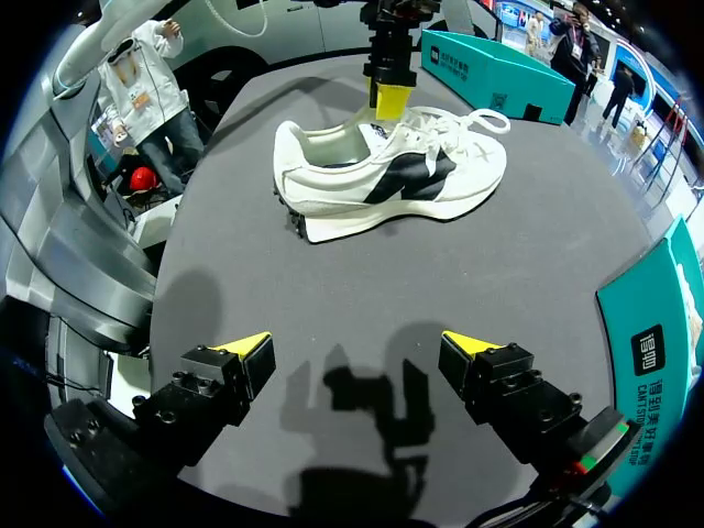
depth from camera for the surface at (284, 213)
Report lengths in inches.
11.4 in.
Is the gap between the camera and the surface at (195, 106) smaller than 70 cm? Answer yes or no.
No.
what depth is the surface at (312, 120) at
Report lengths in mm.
404 mm.
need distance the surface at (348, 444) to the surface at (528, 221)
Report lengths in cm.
33.1 cm.
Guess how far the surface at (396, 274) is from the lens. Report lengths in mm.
234 mm.
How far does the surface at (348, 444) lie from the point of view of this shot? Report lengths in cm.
15.7 cm.
